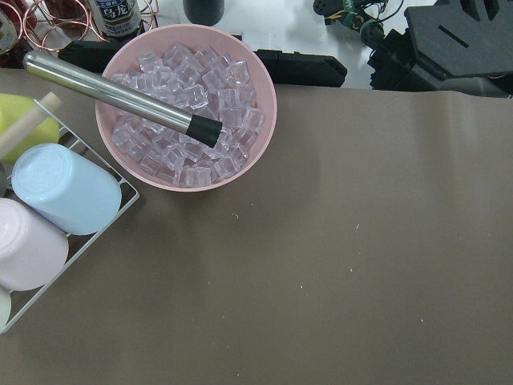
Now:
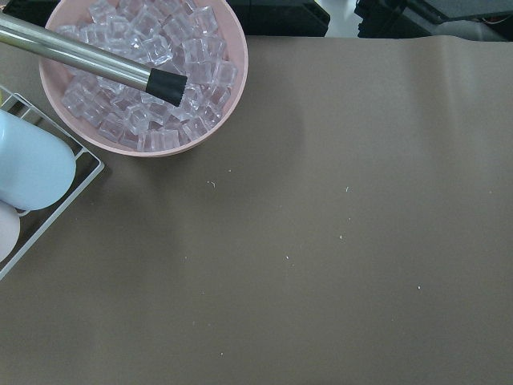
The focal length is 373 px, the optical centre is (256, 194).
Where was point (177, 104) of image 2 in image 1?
[212, 146]
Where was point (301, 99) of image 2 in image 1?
[319, 143]
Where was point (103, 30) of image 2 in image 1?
[150, 79]
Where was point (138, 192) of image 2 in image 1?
[168, 220]
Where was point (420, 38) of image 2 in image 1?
[427, 93]
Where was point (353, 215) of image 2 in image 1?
[363, 250]
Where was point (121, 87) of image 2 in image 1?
[162, 127]
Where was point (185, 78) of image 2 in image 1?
[221, 123]
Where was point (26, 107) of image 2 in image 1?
[73, 139]
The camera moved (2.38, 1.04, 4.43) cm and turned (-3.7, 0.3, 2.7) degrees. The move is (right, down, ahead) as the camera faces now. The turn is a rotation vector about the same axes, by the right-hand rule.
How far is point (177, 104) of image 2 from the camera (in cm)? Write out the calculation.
Same point in image 1: (212, 146)
Lens distortion: small
Without the rotation = (212, 146) rotated by (3.7, -0.3, -2.7) degrees = (207, 123)
Disparity in x = 207 - 177 = 30 px
Pixels from centre = 207 - 256 = -49 px
Depth = (focal length * move right - pixels from centre * move ahead) / disparity = (373 * 2.38 - (-49) * 4.43) / 30 = (887.74 - (-217.07)) / 30 = 1104.81 / 30 = 36.8 cm
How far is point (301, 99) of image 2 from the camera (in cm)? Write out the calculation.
Same point in image 1: (319, 143)
Lens distortion: small
Without the rotation = (319, 143) rotated by (3.7, -0.3, -2.7) degrees = (315, 115)
Disparity in y = 115 - 99 = 16 px
Pixels from centre = 115 - 194 = -79 px
Depth = (focal length * move down - pixels from centre * move ahead) / disparity = (373 * 1.04 - (-79) * 4.43) / 16 = (387.92 - (-349.97)) / 16 = 737.89 / 16 = 46.1 cm
